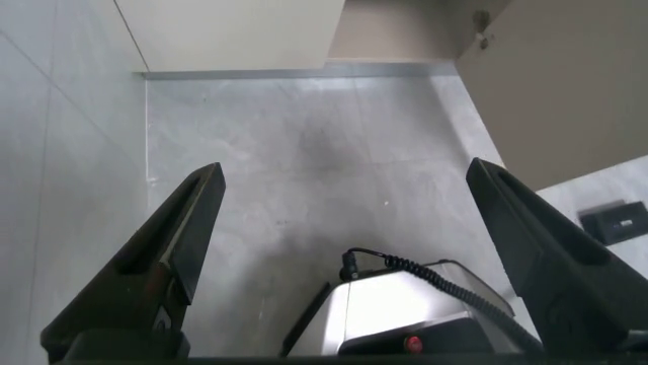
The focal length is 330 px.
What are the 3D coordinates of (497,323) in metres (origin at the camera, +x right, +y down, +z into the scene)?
(0.304, 0.238, 0.573)

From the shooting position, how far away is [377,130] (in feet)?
3.02

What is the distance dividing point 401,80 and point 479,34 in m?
0.25

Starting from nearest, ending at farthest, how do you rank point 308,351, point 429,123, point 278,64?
1. point 308,351
2. point 278,64
3. point 429,123

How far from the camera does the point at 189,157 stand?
2.625 feet

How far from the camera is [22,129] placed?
0.34 m

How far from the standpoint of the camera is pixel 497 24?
0.74 meters

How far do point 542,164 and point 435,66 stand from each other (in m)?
0.42

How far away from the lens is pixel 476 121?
0.99 m

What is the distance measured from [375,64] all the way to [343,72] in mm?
120

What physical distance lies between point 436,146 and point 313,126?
359 millimetres

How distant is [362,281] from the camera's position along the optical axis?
21.32 inches

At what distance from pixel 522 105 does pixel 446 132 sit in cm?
24.4

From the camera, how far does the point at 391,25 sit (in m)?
0.86

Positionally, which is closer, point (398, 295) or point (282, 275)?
point (398, 295)

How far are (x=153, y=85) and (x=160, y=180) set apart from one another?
254 mm

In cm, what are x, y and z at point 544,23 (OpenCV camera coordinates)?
(43.5, -32.4, 64.4)

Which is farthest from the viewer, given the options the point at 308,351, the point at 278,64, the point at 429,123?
the point at 429,123

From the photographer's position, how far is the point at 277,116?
2.875ft

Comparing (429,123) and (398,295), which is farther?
(429,123)

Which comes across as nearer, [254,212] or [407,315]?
[407,315]

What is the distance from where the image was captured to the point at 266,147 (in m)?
0.85

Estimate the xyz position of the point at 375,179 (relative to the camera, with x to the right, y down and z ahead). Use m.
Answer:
(0.135, -0.021, 0.879)
